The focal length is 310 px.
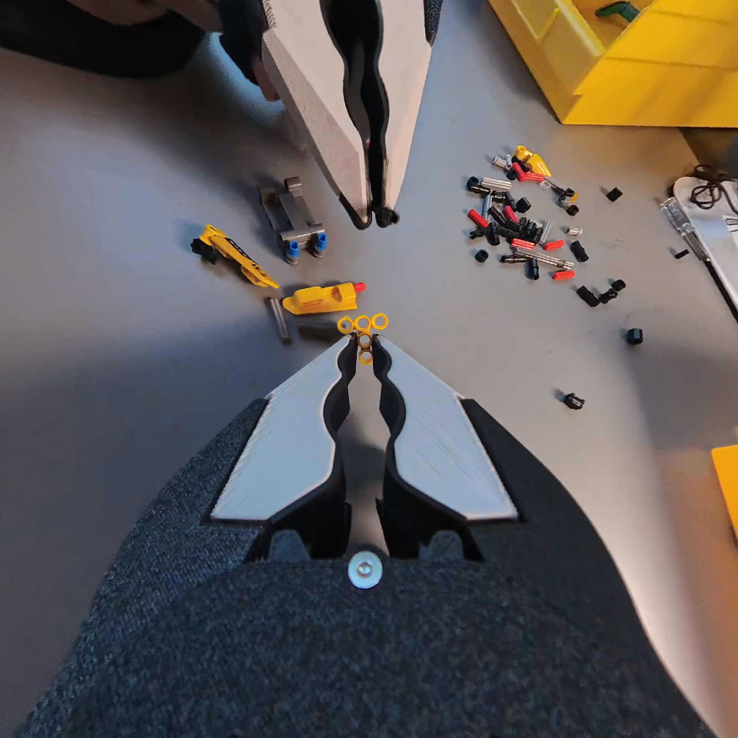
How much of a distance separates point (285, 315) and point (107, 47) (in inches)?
7.83

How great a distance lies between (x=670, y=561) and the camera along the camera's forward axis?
0.534 ft

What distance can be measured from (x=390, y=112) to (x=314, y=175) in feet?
0.33

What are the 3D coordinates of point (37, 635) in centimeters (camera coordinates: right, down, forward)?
(-11.4, 9.2, 10.7)

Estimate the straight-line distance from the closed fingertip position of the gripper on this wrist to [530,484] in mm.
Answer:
99

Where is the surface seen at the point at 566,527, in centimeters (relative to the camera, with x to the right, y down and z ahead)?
(3.9, 3.2, 6.2)

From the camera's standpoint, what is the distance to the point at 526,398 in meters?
0.18

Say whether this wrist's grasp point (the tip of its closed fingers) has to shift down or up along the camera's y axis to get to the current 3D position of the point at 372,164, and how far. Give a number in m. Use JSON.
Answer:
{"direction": "up", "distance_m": 0.068}

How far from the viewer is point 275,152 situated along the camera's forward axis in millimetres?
200

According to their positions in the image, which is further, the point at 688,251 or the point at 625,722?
the point at 688,251

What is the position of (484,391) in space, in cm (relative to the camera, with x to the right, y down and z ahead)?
(6.5, 1.3, 17.4)

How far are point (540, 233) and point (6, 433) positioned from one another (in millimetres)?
308

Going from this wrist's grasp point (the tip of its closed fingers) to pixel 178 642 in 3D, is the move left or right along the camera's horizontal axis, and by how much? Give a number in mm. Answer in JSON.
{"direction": "left", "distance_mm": 27}

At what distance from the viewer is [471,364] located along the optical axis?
17.8 centimetres

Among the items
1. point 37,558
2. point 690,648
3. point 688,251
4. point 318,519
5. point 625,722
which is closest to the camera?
point 625,722

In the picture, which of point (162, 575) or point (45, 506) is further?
point (45, 506)

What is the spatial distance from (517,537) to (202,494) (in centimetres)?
6.6

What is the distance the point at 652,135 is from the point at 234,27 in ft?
1.27

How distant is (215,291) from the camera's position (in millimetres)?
161

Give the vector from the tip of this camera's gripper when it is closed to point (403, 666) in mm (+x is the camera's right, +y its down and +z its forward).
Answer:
(5, 54, -111)

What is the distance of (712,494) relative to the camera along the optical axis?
0.594ft

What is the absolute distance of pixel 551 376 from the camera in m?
0.19

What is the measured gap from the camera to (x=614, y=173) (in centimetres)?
26.9

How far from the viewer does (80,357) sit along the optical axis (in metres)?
0.14

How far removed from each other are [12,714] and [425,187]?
0.31 meters

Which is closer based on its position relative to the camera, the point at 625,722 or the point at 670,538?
the point at 625,722

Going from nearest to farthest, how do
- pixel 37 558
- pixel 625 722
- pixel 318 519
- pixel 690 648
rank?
pixel 625 722
pixel 318 519
pixel 37 558
pixel 690 648
